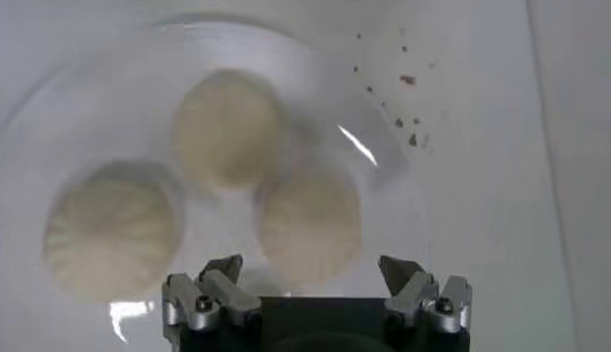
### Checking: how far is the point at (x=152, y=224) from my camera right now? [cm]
23.0cm

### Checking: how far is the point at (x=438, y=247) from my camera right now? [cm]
32.4cm

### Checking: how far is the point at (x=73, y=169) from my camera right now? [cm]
24.7cm

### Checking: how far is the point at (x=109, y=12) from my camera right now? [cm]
27.2cm

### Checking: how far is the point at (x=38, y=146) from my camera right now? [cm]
23.5cm

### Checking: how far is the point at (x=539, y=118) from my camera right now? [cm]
36.4cm

